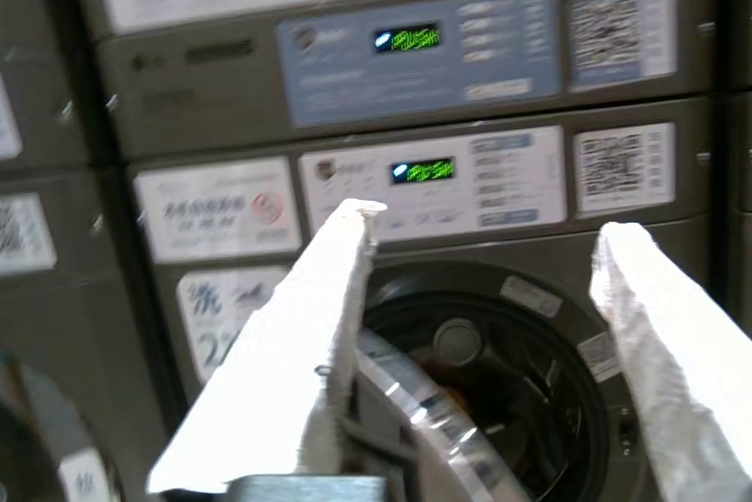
What sign is the paper label at (499, 187)'s horizontal offset from centre if leftward counts as positive, negative or positive?
Negative

If the paper label at (499, 187) and the white label at (217, 207) swapped places, which one would move leftward in the picture, the paper label at (499, 187) or the white label at (217, 207)?
The paper label

